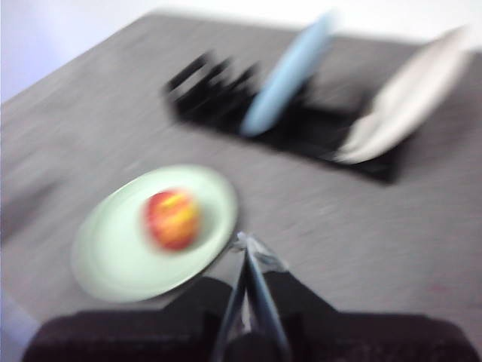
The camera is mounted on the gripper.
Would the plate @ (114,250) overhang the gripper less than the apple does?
No
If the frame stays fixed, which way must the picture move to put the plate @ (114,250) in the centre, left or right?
Right
